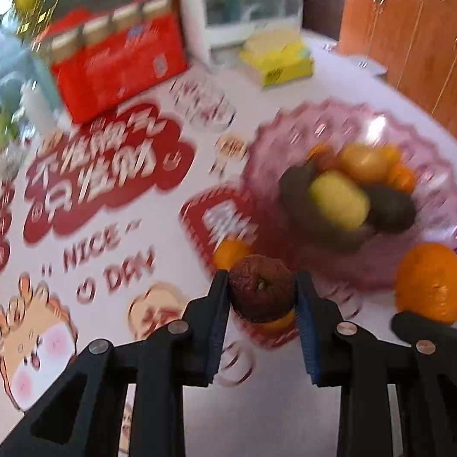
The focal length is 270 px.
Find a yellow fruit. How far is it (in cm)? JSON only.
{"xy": [341, 201], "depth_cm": 25.3}
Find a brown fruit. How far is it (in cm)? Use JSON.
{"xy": [262, 285], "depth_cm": 10.3}
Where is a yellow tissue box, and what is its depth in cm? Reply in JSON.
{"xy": [272, 57], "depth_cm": 46.0}
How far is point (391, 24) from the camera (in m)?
1.368
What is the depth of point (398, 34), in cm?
137.4
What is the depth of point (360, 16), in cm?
154.9
